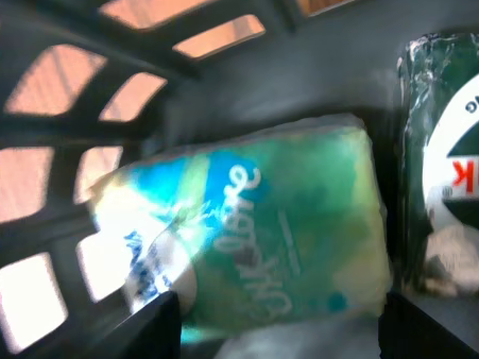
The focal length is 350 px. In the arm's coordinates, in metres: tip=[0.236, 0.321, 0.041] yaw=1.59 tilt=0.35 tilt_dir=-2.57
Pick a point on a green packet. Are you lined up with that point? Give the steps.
Green packet: pixel (244, 218)
Spot straight below the gripper: (273, 312)
Gap right in the image ≈ -0.007 m
Gap up in the image ≈ 0.027 m
Image right, in the arm's axes = (cos(yaw), sin(yaw)) = (cos(1.59), sin(1.59)) = (-0.019, 1.000)
Image up, in the arm's axes = (-sin(yaw), cos(yaw)) = (-1.000, -0.019)
Move = gap right · image right + gap up · image up = -0.007 · (-0.019, 1.000) + 0.027 · (-1.000, -0.019) = (-0.027, -0.008) m
Target = tip + move = (0.236, 0.321) + (-0.027, -0.008) = (0.209, 0.313) m
Distance to move = √((-0.027)² + (-0.008)²) = 0.028 m
Lined up (within 0.02 m)? 0.028 ≥ 0.02, so no
